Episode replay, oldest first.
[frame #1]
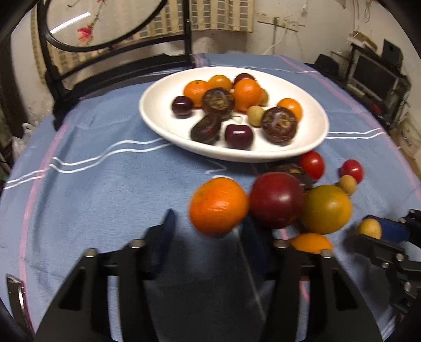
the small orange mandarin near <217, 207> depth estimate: 89 millimetres.
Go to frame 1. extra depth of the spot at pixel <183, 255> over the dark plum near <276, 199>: 23 millimetres.
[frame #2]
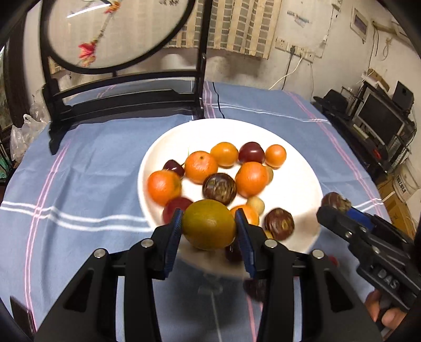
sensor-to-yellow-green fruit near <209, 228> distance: 101 millimetres.
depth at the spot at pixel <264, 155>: 251 millimetres.
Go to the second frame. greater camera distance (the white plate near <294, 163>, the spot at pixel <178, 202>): The white plate near <294, 163>.
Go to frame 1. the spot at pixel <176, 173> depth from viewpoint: 150 millimetres.
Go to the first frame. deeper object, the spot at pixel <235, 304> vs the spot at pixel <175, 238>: The spot at pixel <175, 238>.
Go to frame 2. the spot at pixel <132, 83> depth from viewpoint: 444 millimetres.
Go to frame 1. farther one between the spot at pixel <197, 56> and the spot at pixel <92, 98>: The spot at pixel <197, 56>.
